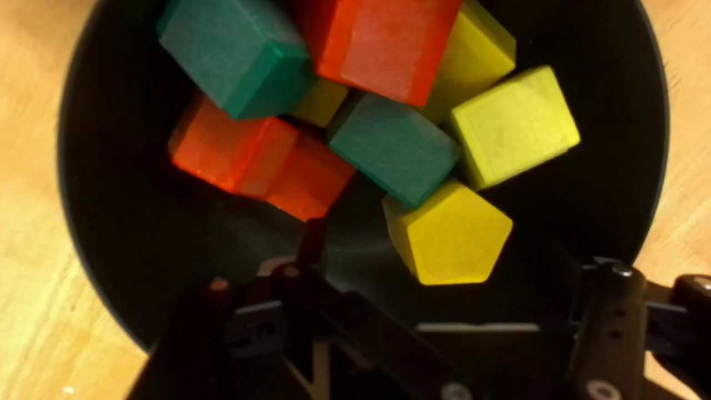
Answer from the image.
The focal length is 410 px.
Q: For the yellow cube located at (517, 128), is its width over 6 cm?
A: No
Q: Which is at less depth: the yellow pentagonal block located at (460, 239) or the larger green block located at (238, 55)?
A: The larger green block
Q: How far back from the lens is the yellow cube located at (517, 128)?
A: 12.4 cm
